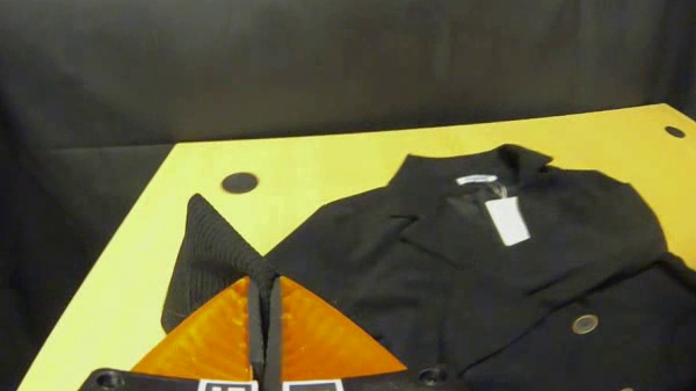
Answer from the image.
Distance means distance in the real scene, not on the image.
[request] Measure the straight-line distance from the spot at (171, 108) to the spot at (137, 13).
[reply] 194 millimeters.
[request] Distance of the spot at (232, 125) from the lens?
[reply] 582 millimeters.
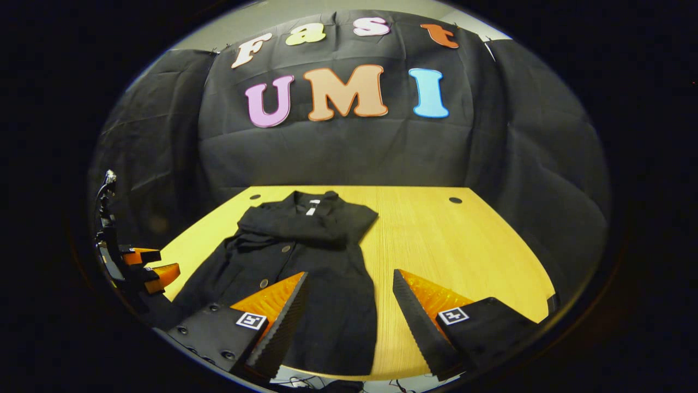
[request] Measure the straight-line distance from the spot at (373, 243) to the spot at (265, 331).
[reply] 350 millimeters.
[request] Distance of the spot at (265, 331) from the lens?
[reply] 65 millimeters.
